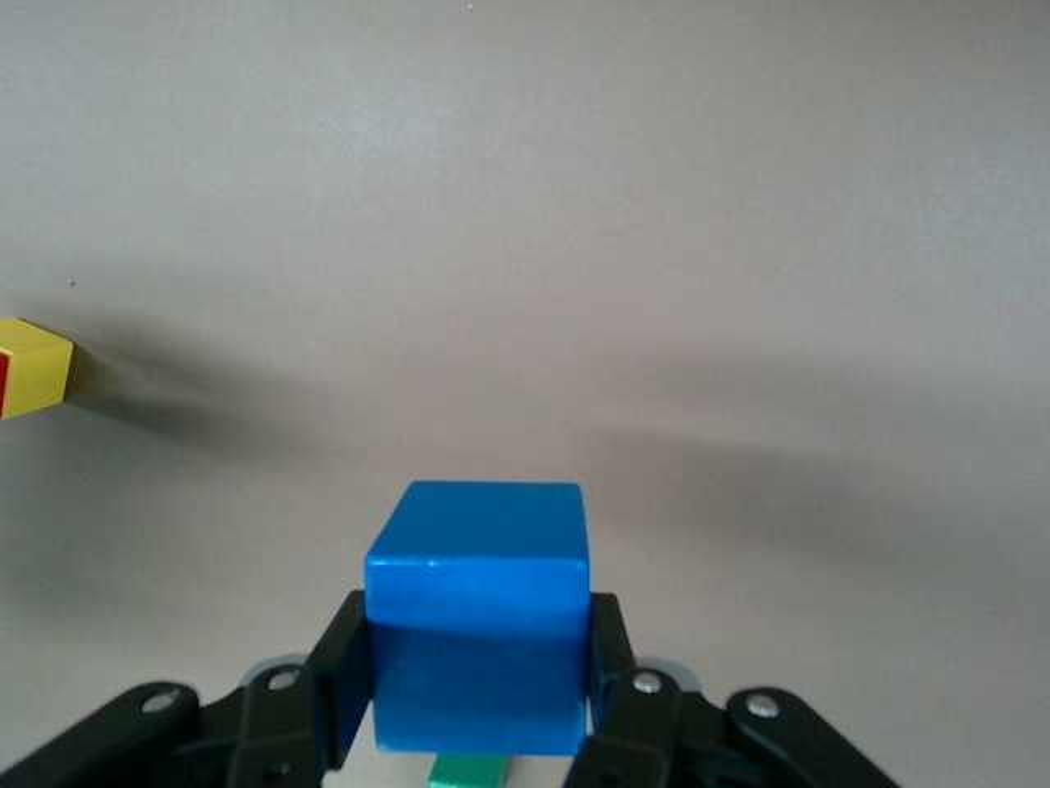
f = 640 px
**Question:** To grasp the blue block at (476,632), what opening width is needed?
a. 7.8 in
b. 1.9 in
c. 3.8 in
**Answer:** b

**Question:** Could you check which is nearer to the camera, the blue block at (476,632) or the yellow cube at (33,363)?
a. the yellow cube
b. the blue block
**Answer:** b

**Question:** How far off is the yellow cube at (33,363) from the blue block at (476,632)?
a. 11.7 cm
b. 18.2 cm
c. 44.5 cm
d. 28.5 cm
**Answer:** c

